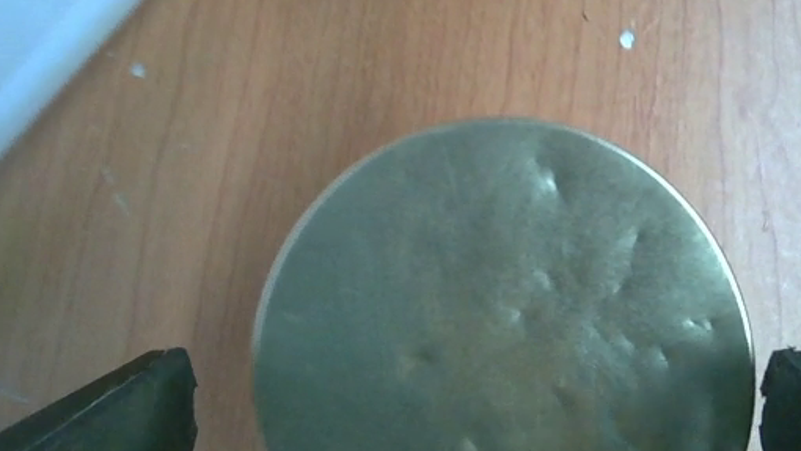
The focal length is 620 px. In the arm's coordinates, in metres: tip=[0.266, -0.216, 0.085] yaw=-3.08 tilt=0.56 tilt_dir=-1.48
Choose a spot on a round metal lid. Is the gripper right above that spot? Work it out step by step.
Round metal lid: pixel (503, 348)
Where the gripper would land: (479, 386)
Gap right in the image ~ 0.003 m
Gap up in the image ~ 0.006 m
Image right, in the arm's axes = (cos(yaw), sin(yaw)) = (cos(-3.08), sin(-3.08)) = (-0.998, -0.062)
Image up, in the arm's axes = (-sin(yaw), cos(yaw)) = (0.062, -0.998)
Move = gap right * image right + gap up * image up = 0.003 * (-0.998, -0.062) + 0.006 * (0.062, -0.998) = (-0.003, -0.006) m
Goal = tip + move = (0.266, -0.216) + (-0.003, -0.006) = (0.263, -0.222) m
Length of the move = sqrt((-0.003)**2 + (-0.006)**2) = 0.007 m
Lined up (within 0.02 m)? 0.007 < 0.02, so yes
